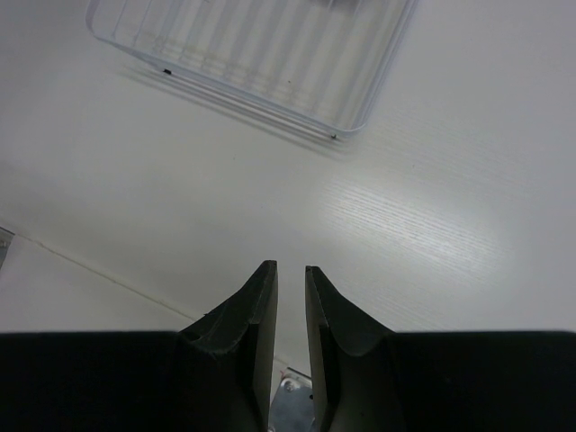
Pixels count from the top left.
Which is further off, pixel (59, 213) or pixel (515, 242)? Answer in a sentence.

Between pixel (59, 213) and pixel (515, 242), the object deeper in the scene is pixel (59, 213).

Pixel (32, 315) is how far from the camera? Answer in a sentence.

The photo places pixel (32, 315) at a depth of 47 centimetres.

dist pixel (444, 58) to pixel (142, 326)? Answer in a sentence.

distance from pixel (444, 58) to pixel (142, 326) is roughly 50 centimetres

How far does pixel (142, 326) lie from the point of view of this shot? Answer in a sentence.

Pixel (142, 326) appears at a camera distance of 46 centimetres.

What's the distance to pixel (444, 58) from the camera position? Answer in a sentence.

Pixel (444, 58) appears at a camera distance of 42 centimetres.

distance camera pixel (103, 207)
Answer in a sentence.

The scene depth at pixel (103, 207) is 47 centimetres.

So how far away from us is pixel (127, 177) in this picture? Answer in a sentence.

Measured from the camera, pixel (127, 177) is 46 centimetres away.

